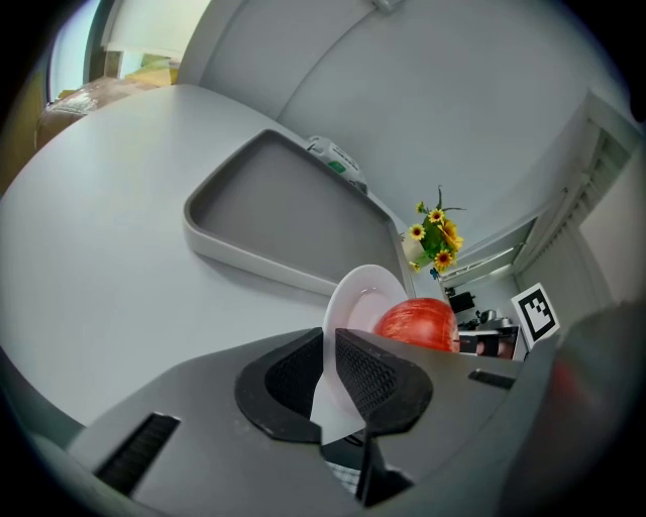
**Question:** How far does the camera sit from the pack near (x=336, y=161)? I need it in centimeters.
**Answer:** 30.1cm.

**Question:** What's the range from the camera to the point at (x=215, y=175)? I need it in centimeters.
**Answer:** 12.4cm.

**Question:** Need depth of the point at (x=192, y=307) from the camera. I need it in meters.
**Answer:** 0.100m.

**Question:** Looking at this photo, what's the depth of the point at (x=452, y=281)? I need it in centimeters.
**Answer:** 314.3cm.

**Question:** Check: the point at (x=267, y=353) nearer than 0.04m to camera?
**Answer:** No.

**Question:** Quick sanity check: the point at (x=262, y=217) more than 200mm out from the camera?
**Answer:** No.

